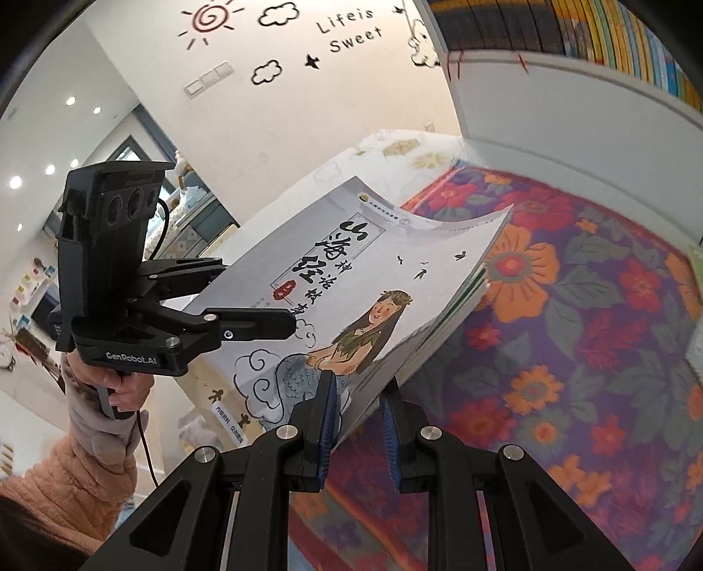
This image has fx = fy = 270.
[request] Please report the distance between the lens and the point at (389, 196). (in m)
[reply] 0.387 m
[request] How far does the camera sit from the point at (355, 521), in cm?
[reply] 15.7 cm
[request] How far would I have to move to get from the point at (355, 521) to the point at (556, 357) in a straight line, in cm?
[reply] 19.5 cm
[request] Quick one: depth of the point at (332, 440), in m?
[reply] 0.084 m
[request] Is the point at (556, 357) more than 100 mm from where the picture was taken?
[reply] yes
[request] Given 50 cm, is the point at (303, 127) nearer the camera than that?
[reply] no
